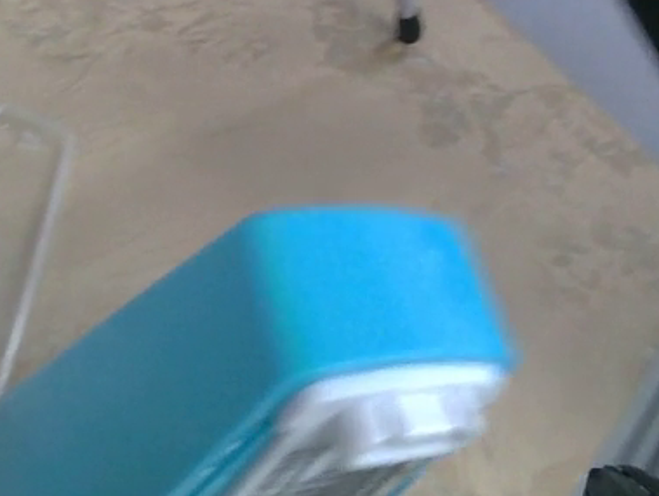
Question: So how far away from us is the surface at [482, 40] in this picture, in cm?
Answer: Roughly 59.1 cm

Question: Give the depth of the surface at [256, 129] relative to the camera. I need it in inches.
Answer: Roughly 15.6 in

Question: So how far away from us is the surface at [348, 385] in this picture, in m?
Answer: Roughly 0.081 m

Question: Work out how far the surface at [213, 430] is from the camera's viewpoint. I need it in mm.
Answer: Roughly 90 mm

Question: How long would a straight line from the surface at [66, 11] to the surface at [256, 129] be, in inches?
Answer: Roughly 5.0 in

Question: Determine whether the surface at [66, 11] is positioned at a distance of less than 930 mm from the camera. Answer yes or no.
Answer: Yes

